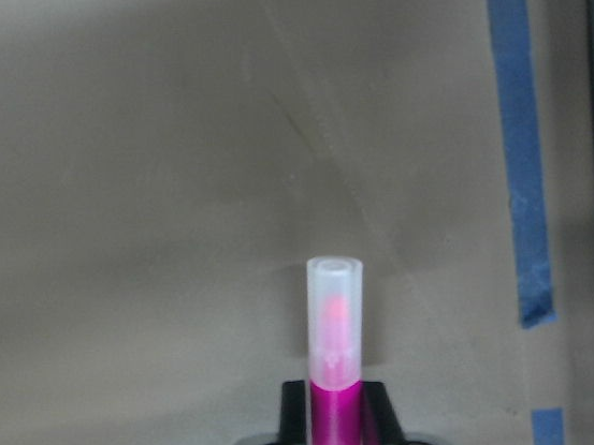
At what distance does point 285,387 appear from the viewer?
151 mm

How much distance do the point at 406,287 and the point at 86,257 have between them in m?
0.102

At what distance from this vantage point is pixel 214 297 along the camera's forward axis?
0.521ft

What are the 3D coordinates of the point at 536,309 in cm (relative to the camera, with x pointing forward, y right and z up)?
(15.2, 7.4, -2.7)

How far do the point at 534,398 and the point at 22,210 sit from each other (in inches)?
6.86

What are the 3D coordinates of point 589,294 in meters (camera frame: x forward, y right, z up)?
(0.150, 0.088, -0.022)

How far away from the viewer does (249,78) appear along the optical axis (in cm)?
14.1

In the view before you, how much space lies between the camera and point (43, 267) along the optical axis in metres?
0.160

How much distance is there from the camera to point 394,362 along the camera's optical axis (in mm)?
160

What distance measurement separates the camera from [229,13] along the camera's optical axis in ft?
0.450

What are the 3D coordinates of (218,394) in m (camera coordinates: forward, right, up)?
(0.168, -0.027, -0.058)

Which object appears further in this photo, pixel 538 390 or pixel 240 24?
pixel 538 390

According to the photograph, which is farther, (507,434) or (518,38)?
(507,434)

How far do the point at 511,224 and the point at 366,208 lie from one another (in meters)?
0.043

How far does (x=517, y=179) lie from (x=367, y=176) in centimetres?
4.3

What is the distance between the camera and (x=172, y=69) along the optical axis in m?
0.142

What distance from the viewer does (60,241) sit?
0.517 feet

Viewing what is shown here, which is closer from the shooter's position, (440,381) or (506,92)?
(506,92)

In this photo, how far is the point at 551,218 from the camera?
0.475 ft

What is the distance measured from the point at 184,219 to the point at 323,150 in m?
0.048

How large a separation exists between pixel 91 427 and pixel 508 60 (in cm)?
17.9
